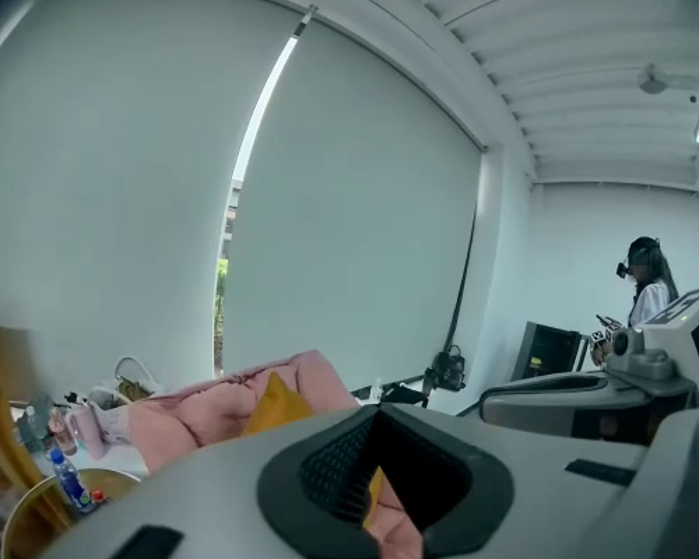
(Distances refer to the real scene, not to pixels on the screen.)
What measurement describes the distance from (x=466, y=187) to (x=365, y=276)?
1.379 meters

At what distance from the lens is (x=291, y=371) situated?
67.8 centimetres

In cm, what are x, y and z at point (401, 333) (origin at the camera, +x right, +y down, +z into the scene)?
(35.2, 36.1, 135.6)

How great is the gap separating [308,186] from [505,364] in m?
2.903

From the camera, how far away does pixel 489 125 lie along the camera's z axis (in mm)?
1609

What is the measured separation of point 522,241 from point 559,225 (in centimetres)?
68.7

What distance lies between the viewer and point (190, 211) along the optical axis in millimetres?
732

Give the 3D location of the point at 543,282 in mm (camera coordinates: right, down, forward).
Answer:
(2422, -24, 2051)

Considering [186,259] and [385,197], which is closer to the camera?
[186,259]

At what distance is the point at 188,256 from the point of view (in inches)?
29.40

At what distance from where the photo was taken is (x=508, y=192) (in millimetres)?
1765

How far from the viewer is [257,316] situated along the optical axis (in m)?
0.859

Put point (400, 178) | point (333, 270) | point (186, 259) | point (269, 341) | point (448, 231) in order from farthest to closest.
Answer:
point (448, 231)
point (400, 178)
point (333, 270)
point (269, 341)
point (186, 259)

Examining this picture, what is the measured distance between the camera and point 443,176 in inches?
58.83

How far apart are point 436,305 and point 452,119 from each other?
1.643m

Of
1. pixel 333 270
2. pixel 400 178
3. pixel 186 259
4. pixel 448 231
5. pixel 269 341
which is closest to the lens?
pixel 186 259

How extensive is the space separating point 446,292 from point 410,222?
0.707 m

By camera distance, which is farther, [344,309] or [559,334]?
[559,334]

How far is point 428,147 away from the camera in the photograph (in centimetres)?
136.4

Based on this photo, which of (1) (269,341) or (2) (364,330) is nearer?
(1) (269,341)

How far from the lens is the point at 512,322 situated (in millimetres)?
2108

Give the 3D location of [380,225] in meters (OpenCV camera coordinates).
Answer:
(0.175, -0.307, 1.181)

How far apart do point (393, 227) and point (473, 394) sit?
179.0cm
